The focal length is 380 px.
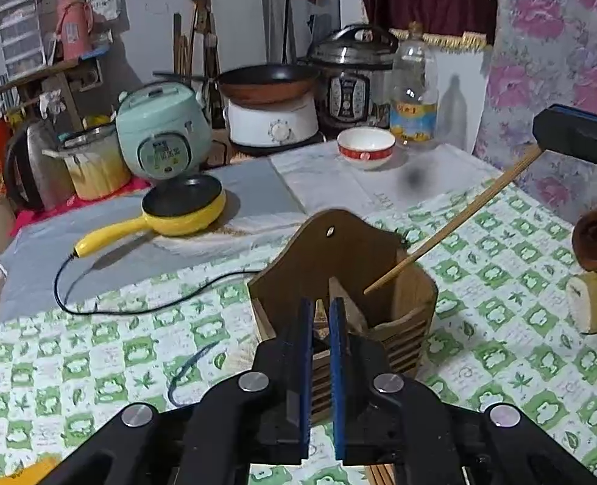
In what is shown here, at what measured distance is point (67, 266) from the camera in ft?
1.854

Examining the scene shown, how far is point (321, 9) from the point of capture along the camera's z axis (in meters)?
2.091

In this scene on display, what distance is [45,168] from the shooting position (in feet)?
2.475

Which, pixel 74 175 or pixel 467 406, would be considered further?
pixel 74 175

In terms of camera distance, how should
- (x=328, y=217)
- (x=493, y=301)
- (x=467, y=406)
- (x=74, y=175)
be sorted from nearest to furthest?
1. (x=328, y=217)
2. (x=467, y=406)
3. (x=493, y=301)
4. (x=74, y=175)

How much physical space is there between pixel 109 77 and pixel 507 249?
7.204ft

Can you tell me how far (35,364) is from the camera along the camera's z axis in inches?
15.73

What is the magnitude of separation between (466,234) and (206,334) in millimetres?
414

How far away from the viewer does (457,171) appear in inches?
28.32

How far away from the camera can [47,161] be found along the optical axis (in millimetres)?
749

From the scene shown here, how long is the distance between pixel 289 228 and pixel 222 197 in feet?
0.433

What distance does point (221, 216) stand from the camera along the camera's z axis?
66.3 centimetres

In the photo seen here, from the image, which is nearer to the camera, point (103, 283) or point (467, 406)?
point (467, 406)

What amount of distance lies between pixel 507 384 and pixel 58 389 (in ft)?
1.727

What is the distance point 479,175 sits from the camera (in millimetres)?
689

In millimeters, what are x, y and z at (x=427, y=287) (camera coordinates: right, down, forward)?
(109, 39, 306)

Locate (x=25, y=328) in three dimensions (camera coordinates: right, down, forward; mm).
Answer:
(-416, 139, 449)
